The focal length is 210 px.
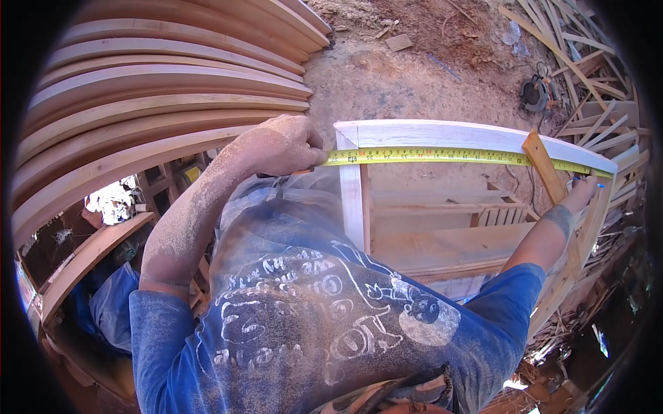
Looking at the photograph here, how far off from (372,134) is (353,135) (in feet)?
0.09

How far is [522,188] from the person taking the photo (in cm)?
115.3

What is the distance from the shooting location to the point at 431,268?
56.1 centimetres

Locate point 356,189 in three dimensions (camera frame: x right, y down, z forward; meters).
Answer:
(0.028, -0.037, 0.323)

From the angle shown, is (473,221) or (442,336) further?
(473,221)

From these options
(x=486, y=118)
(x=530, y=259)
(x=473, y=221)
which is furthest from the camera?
(x=486, y=118)

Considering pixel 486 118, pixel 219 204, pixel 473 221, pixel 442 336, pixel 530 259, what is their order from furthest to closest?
pixel 486 118 > pixel 473 221 > pixel 530 259 > pixel 219 204 > pixel 442 336

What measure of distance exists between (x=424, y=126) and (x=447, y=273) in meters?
0.45

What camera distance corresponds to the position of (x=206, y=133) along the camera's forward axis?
0.50 metres

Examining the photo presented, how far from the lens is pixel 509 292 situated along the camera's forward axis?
0.687 feet

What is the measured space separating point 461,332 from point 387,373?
0.331ft

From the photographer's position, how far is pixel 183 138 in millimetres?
478

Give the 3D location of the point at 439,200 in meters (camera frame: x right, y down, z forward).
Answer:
(0.678, -0.089, 1.294)

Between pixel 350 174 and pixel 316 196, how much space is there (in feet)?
0.70

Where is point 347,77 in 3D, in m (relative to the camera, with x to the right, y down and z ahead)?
(0.056, -0.741, 0.984)

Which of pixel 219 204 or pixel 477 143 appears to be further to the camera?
pixel 477 143

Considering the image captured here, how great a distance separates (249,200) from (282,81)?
0.67 meters

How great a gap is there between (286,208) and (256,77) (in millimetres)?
629

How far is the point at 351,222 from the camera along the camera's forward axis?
346mm

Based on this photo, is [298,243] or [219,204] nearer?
[219,204]

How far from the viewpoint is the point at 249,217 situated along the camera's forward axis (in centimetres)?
33.1

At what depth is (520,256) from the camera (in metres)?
0.26

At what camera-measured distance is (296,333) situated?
0.15 metres
